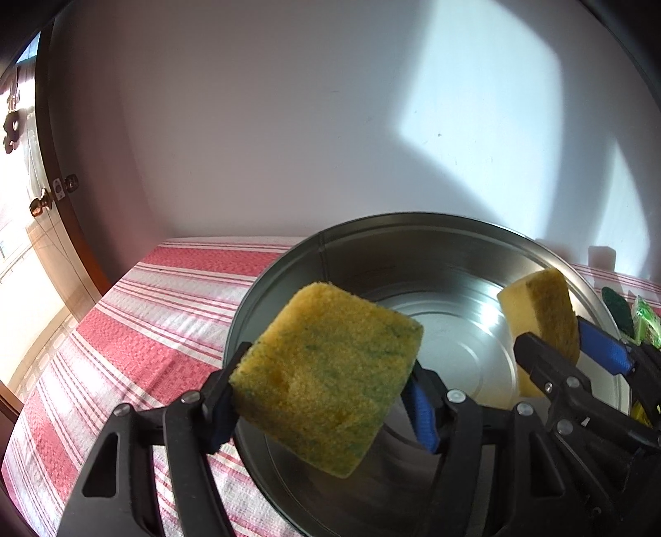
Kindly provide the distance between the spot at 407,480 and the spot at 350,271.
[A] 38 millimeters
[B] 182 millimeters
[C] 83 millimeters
B

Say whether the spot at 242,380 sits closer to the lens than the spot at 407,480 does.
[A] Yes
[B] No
A

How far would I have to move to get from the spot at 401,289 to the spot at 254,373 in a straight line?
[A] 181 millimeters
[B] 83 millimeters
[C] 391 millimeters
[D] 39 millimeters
A

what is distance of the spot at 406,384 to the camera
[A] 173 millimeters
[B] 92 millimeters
B

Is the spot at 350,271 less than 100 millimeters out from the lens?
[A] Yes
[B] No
B

